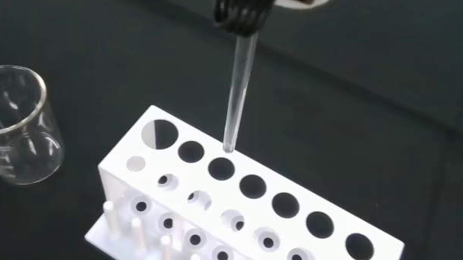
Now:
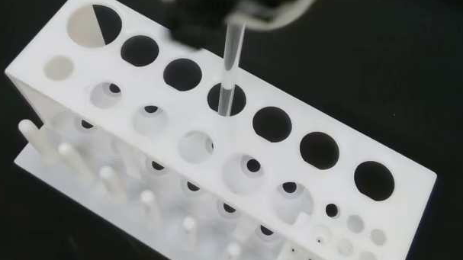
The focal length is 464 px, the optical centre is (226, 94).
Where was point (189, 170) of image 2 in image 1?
[225, 236]
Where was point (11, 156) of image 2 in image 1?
[81, 233]
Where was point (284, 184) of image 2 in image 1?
[293, 257]
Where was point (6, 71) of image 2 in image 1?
[99, 166]
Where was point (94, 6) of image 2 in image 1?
[157, 122]
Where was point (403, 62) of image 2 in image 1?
[382, 164]
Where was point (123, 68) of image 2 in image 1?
[179, 163]
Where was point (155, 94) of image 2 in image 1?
[202, 182]
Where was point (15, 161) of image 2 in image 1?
[85, 236]
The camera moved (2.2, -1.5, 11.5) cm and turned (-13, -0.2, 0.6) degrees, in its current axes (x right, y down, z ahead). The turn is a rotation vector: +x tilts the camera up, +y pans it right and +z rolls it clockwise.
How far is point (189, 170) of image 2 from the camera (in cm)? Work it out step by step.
Same point in image 1: (225, 236)
Lens distortion: small
Corrected for the turn = (225, 236) rotated by (13, 0.2, -0.6) degrees = (228, 127)
Disparity in y = 127 - 170 = -43 px
Pixels from centre = 127 - 94 = 33 px
Depth = (focal length · move down - pixels from centre · move ahead) / disparity = (464 · (-1.5) - 33 · 11.5) / (-43) = (-696 - 379.5) / (-43) = -1075.5 / (-43) = 25.0 cm
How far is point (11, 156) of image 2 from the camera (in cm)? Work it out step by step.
Same point in image 1: (81, 233)
Lens distortion: small
Corrected for the turn = (81, 233) rotated by (13, 0.2, -0.6) degrees = (89, 125)
Disparity in x = 89 - 11 = 78 px
Pixels from centre = 89 - 226 = -137 px
Depth = (focal length · move right - pixels from centre · move ahead) / disparity = (464 · 2.2 - (-137) · 11.5) / 78 = (1020.8 - (-1575.5)) / 78 = 2596.3 / 78 = 33.3 cm
